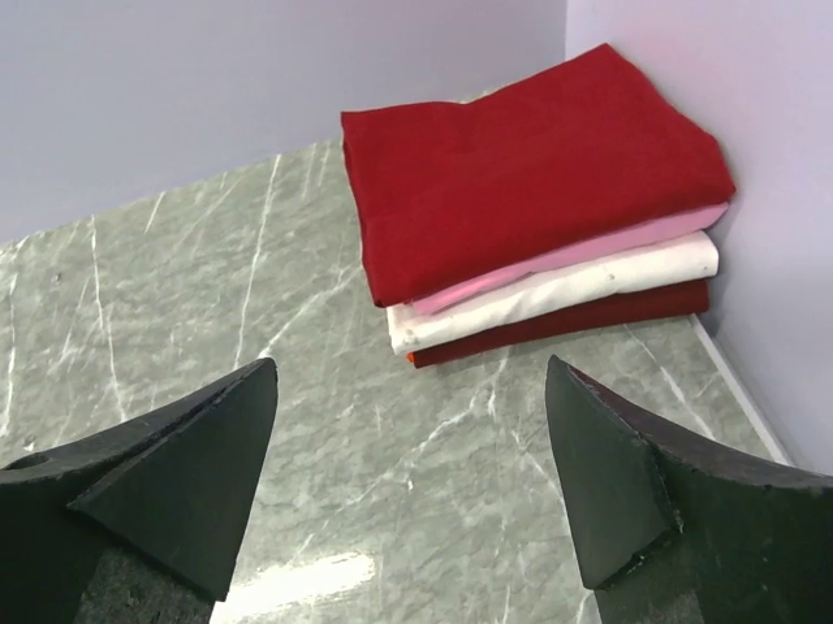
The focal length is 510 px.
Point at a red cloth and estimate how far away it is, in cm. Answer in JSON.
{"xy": [574, 155], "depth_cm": 39.2}
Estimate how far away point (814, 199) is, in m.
0.30
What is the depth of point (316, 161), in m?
0.60
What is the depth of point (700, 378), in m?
0.40
